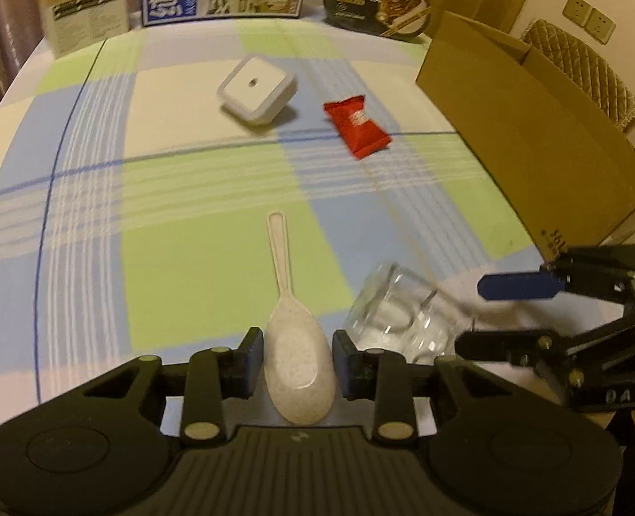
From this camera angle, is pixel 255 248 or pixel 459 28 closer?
pixel 255 248

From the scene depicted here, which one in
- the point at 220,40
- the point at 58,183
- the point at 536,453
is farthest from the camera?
the point at 220,40

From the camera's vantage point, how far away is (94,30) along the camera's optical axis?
0.33 meters

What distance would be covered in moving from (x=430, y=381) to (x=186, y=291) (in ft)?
0.52

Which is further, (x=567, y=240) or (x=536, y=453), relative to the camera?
(x=567, y=240)

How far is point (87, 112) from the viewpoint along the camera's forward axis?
10.42 inches

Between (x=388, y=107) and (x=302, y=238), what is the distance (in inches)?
9.30

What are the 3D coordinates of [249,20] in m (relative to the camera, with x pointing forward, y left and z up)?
(0.449, 0.110, 0.403)

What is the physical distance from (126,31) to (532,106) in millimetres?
573

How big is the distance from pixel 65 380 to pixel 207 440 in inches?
6.36

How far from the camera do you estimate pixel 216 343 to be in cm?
18.6

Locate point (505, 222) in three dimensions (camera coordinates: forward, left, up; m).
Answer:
(0.307, -0.198, 0.036)

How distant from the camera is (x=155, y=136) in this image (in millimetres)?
265

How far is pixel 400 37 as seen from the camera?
0.52 m

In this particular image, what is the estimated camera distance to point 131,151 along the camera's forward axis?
250mm

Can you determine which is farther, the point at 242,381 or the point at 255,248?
the point at 255,248

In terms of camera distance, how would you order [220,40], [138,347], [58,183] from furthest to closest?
[220,40] → [58,183] → [138,347]

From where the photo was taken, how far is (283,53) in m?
0.40

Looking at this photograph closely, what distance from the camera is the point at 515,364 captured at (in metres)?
0.13

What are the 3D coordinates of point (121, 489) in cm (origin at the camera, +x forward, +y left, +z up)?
(3.8, 3.2, -3.9)

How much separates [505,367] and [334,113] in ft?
0.91

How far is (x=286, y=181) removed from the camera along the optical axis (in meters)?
0.27

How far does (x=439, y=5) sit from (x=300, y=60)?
1.882 ft
